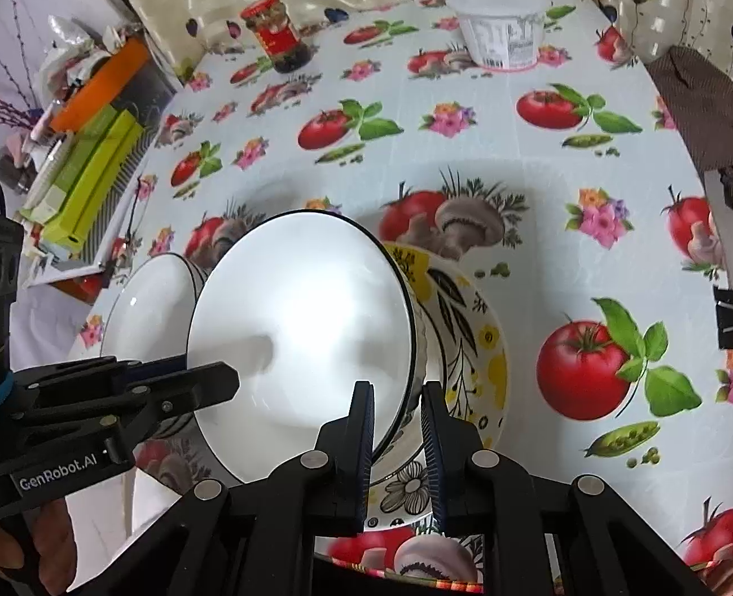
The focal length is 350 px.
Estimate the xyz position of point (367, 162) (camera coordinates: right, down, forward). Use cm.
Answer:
(0.0, -13.2, 32.1)

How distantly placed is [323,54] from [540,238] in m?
0.462

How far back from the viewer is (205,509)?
5.9cm

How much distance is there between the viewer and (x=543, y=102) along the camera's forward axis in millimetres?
280

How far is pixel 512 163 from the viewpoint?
26.6 cm

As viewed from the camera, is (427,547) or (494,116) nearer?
(427,547)

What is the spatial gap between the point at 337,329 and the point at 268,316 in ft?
0.121

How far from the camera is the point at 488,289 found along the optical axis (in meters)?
0.235

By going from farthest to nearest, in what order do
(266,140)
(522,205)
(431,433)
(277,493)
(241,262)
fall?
(266,140) → (522,205) → (241,262) → (431,433) → (277,493)

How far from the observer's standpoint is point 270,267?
16.2 cm

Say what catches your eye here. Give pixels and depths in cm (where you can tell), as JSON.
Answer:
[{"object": "red-lidded jar", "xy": [276, 40], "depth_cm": 40.7}, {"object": "brown cloth", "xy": [719, 134]}, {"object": "white tub", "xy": [499, 33], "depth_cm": 26.3}, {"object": "yellow flower-patterned plate", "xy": [482, 347], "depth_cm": 18.7}]

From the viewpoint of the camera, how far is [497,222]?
0.825 ft

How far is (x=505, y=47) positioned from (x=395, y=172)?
0.196 metres

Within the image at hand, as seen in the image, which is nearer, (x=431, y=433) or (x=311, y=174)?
(x=431, y=433)

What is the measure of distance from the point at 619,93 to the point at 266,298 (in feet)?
1.288

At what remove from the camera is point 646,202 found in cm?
20.9

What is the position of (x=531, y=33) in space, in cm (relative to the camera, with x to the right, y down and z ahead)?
(16.8, -28.3, 25.6)

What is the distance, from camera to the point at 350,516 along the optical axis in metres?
0.064
